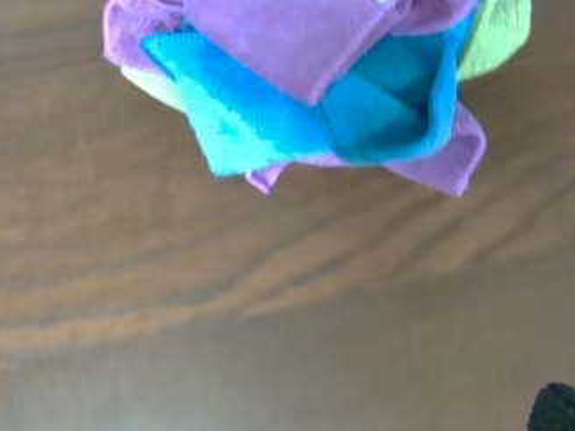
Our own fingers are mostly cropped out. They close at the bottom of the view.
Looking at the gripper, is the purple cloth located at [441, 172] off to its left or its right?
Right.
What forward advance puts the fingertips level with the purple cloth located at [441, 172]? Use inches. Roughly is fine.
Approx. 9 inches.
